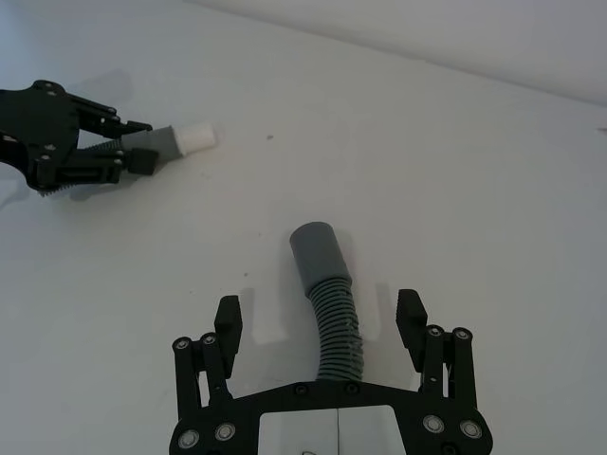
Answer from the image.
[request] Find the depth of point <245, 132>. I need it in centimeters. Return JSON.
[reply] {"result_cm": 31.4}
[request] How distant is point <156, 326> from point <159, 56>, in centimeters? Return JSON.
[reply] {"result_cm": 29.0}
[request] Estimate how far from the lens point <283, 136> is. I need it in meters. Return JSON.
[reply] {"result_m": 0.310}
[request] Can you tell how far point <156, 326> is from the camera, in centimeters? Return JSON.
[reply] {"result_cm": 22.9}
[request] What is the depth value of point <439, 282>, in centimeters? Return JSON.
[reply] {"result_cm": 23.6}
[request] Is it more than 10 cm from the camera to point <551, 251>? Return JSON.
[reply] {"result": true}
